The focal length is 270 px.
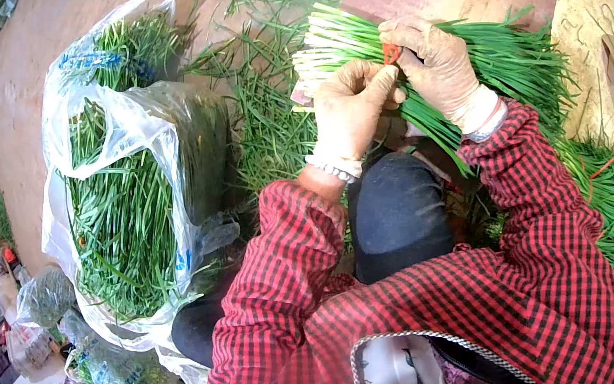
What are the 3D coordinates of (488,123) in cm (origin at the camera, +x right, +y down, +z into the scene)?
(18.6, -7.1, 22.1)

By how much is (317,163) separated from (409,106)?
0.455 feet

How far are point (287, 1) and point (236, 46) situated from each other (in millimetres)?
199

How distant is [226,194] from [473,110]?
2.320ft

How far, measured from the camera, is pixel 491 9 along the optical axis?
26.1 centimetres

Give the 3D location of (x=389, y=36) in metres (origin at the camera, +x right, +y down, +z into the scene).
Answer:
(0.084, -0.167, 0.238)

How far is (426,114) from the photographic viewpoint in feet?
0.97

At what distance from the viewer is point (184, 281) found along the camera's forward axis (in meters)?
0.44

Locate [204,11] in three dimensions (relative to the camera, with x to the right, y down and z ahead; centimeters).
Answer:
(-34.7, -57.0, 66.1)

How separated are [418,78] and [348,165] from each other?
0.391 ft

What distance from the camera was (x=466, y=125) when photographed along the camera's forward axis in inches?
9.34

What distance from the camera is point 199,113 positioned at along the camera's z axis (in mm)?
592

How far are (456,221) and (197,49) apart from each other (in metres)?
0.94

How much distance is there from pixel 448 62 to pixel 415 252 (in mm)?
208

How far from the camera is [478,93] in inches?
8.70

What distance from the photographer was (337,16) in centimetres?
27.5

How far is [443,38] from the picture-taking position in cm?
20.0

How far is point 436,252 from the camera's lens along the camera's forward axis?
28.3cm
